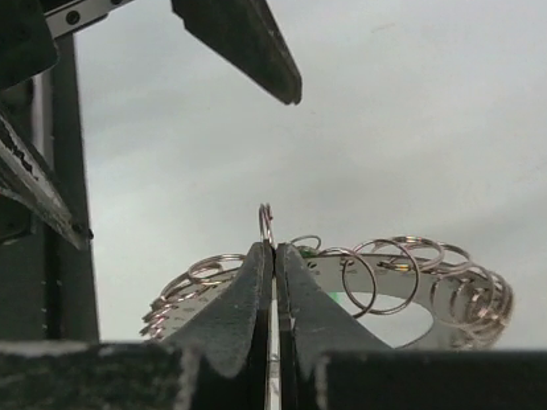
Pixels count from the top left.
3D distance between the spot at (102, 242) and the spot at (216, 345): 15.3 inches.
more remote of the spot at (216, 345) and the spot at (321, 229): The spot at (321, 229).
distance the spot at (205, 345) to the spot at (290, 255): 2.1 inches.
